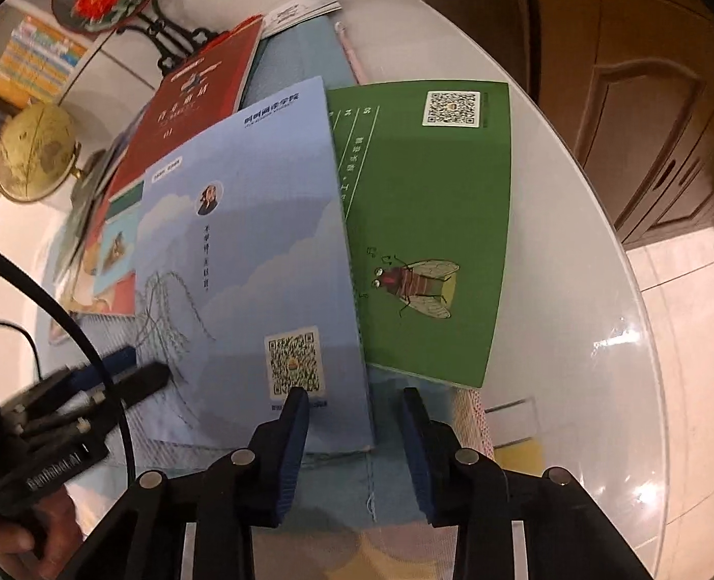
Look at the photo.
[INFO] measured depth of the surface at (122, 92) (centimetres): 39.7
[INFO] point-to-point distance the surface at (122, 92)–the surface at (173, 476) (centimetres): 67.0
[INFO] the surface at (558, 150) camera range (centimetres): 13.1
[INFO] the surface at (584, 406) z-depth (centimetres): 10.1
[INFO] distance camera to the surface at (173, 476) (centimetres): 15.5
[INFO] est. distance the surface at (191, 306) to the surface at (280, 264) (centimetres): 6.6
